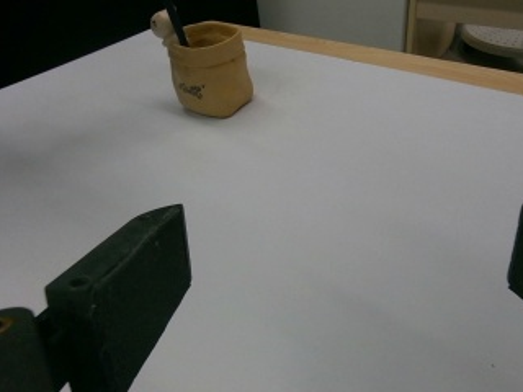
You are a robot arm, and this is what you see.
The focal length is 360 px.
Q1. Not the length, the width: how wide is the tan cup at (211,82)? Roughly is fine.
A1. 0.08 m

